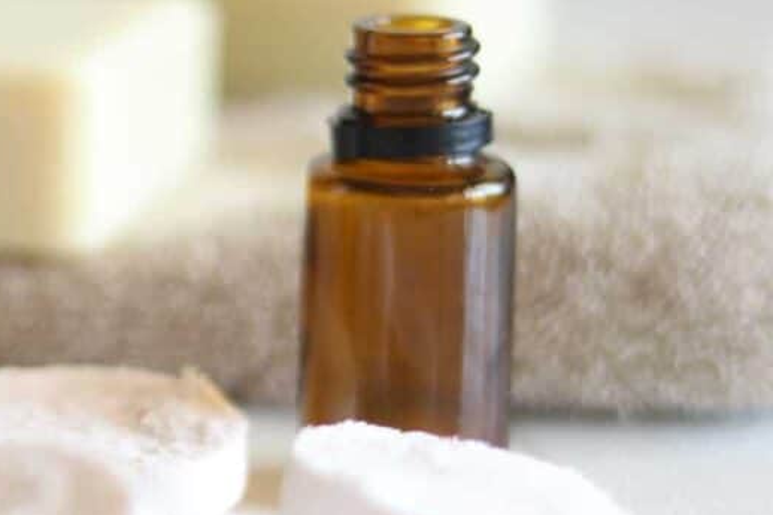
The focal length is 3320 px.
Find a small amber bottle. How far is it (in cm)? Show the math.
Pixel: (409, 244)
Opposite edges: (406, 427), (409, 15)
Apparent size = √((409 − 406)² + (427 − 15)²) = 412 px
Actual size ≈ 5.7 cm
Depth = focal length × actual size ÷ apparent size = 3320 × 5.7 ÷ 412 = 45.9 cm
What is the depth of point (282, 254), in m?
0.50
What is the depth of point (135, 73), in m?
0.54
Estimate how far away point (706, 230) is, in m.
0.49
